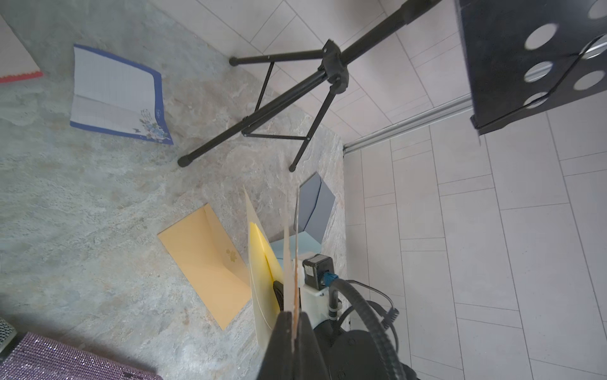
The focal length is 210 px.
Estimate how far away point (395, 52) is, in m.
0.518
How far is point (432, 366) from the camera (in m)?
0.623
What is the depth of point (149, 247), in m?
0.358
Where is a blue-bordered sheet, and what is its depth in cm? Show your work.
Pixel: (114, 95)
Endpoints: (116, 134), (129, 60)
Size in pixels = sqrt((129 - 116)^2 + (134 - 60)^2) = 75 px
Real size ≈ 12.9 cm
Depth = focal length * real size / size in pixels = 210 * 12.9 / 75 = 36.1 cm
